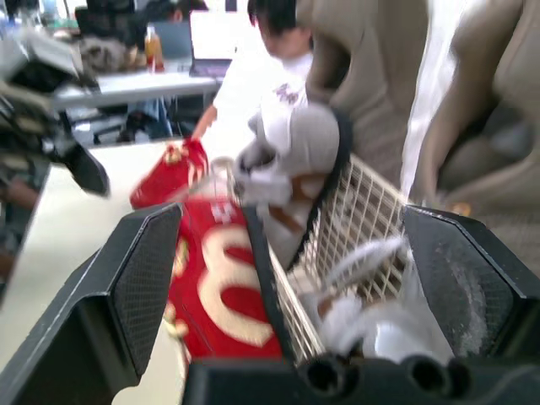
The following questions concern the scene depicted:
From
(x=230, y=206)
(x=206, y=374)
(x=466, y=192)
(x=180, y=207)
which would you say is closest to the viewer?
(x=206, y=374)

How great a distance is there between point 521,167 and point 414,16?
129 millimetres

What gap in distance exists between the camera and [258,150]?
238 millimetres

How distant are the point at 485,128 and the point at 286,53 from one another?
0.78 metres

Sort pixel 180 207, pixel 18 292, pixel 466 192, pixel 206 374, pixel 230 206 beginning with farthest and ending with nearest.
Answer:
pixel 18 292, pixel 230 206, pixel 466 192, pixel 180 207, pixel 206 374

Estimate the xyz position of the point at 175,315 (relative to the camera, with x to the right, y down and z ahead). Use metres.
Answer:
(-0.052, 0.064, 0.184)

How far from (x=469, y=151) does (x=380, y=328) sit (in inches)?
3.42

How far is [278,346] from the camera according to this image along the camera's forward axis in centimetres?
17.4

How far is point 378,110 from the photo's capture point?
0.738 feet

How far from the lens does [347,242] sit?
272 mm

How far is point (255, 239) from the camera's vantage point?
0.687 feet

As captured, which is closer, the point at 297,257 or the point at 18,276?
the point at 297,257

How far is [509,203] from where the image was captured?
0.13 m

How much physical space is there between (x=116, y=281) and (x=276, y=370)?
0.03 meters

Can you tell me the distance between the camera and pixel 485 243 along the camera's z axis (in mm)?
70

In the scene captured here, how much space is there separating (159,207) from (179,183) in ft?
1.35

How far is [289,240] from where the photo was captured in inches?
10.17

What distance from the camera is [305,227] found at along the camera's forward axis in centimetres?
25.9

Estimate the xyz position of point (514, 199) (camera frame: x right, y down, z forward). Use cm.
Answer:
(9.8, -0.1, 13.2)

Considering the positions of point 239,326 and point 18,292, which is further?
point 18,292

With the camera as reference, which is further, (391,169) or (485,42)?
(391,169)

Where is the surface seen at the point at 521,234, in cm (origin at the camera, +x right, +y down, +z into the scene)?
(10.2, 1.3, 13.4)

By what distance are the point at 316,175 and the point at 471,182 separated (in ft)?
0.35
